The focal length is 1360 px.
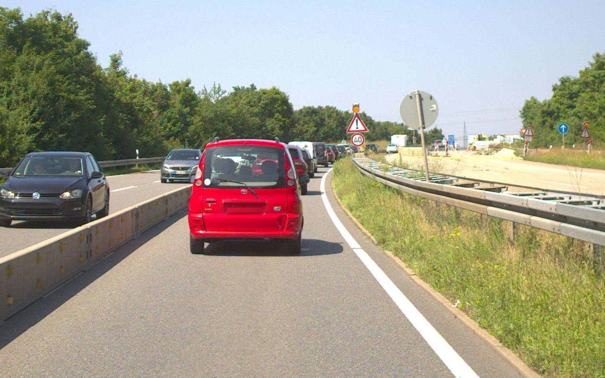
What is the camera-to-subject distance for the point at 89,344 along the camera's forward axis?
10.7 meters

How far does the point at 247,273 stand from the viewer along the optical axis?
1660 cm

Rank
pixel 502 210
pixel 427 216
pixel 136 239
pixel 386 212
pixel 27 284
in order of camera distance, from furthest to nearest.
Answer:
pixel 386 212
pixel 427 216
pixel 136 239
pixel 502 210
pixel 27 284

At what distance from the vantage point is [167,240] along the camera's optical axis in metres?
22.2

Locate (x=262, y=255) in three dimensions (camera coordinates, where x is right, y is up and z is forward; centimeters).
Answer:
(-56, -93, 1926)

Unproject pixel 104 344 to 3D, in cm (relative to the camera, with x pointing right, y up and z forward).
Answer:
(-156, -121, 1067)

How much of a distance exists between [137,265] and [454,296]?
17.2ft

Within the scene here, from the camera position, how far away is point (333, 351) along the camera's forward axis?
10.4 metres

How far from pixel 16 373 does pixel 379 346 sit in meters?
2.95

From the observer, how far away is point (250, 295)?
14.2 meters

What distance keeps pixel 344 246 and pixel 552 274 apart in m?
8.95

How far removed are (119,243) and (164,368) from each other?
962 centimetres

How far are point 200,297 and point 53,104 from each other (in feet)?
180

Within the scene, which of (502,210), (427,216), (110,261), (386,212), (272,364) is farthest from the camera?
(386,212)

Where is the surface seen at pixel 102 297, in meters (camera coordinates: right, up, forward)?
(-2.04, -1.10, 13.86)

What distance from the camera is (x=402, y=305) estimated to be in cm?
1346

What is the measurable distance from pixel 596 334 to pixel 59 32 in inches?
2612

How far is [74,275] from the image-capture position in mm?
14699

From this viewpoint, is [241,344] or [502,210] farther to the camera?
[502,210]

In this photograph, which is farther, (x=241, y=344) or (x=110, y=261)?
(x=110, y=261)

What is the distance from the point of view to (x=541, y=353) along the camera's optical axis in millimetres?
9354

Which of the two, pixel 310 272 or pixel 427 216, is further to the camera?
pixel 427 216

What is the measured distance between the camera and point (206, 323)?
1195cm
